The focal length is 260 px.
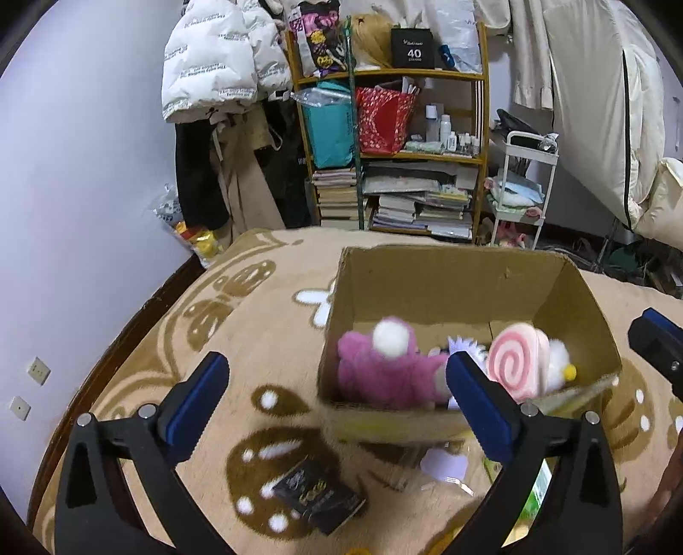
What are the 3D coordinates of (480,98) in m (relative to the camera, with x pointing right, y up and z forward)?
(0.531, 0.670, 0.702)

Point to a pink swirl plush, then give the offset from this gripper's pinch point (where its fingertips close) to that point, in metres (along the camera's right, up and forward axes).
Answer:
(512, 363), offset (0.149, -0.037, 0.049)

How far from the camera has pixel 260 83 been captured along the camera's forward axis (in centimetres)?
66.4

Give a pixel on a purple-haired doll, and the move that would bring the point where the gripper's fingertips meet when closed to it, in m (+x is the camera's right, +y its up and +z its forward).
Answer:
[465,344], offset (0.117, -0.026, 0.085)

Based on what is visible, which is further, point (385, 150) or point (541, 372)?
point (385, 150)

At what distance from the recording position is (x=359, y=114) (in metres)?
0.799

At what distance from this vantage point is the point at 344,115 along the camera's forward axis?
0.772 meters

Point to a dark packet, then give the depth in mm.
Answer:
[320,500], 152 mm

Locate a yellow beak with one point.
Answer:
(570, 372)

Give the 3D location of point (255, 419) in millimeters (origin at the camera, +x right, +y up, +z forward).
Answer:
(-82, -140, 225)

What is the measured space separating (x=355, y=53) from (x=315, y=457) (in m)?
1.085

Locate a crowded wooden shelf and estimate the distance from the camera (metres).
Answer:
(441, 158), 0.824 metres

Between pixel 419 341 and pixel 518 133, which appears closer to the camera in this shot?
pixel 419 341

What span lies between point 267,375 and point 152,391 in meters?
0.176

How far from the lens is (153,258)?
0.938 m

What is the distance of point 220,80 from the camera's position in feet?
1.694

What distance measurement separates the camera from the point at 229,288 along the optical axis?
15.99 inches

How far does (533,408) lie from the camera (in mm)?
61

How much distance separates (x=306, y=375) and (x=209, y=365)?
18.4cm

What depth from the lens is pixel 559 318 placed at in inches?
8.23

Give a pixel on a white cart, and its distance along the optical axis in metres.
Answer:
(521, 192), 0.700 metres

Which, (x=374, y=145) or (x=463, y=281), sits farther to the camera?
(x=374, y=145)

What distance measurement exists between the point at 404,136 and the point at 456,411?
95.4 cm
